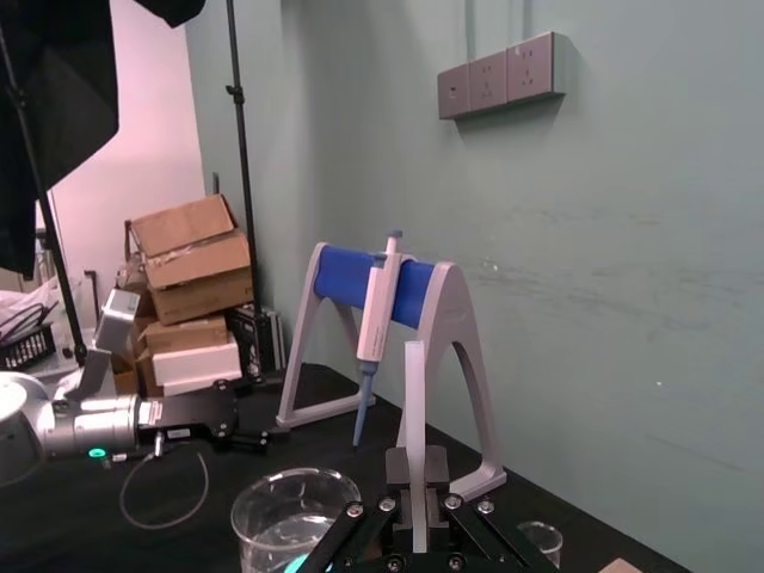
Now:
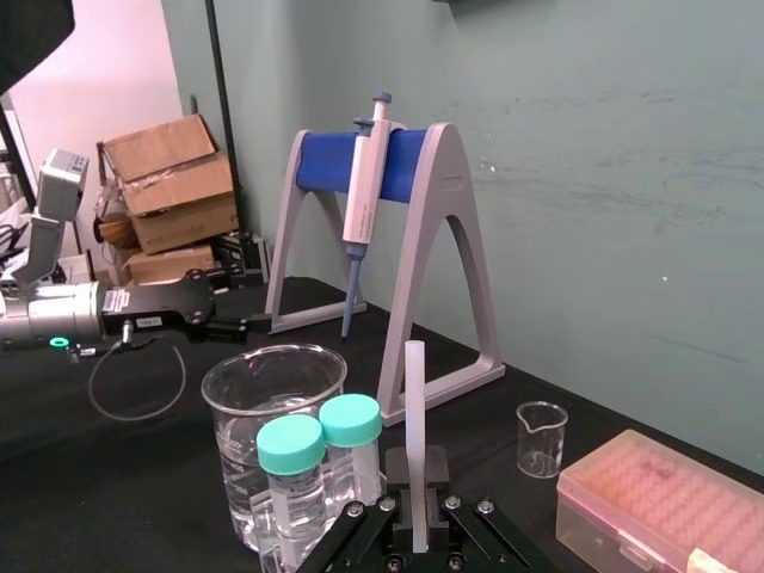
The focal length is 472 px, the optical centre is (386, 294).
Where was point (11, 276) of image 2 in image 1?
[63, 396]
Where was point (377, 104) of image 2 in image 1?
[390, 239]
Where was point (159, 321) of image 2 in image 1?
[187, 433]
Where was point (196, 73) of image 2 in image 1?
[220, 155]
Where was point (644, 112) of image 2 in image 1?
[632, 231]
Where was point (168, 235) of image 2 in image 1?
[185, 307]
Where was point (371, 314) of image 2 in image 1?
[381, 407]
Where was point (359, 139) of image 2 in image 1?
[374, 270]
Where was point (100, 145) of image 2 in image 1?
[128, 222]
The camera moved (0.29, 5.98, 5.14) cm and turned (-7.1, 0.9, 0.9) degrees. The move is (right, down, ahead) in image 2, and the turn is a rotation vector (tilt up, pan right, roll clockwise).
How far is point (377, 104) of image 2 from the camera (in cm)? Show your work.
In image 1: (390, 239)
Lens distortion: small
With the camera's turn undone = (390, 239) rotated by (7.1, -0.9, -0.9) degrees = (381, 179)
Disparity in y = 179 - 104 = 75 px
Pixels from centre = 179 - 294 = -115 px
Depth = (focal length · move down - pixels from centre · move ahead) / disparity = (472 · 5.98 - (-115) · 5.14) / 75 = (2822.56 - (-591.1)) / 75 = 3413.66 / 75 = 45.5 cm
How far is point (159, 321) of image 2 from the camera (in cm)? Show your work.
In image 1: (187, 433)
Lens distortion: small
With the camera's turn undone = (187, 433) rotated by (7.1, -0.9, -0.9) degrees = (186, 375)
Disparity in y = 375 - 321 = 54 px
Pixels from centre = 375 - 294 = 81 px
Depth = (focal length · move down - pixels from centre · move ahead) / disparity = (472 · 5.98 - 81 · 5.14) / 54 = (2822.56 - 416.34) / 54 = 2406.22 / 54 = 44.6 cm
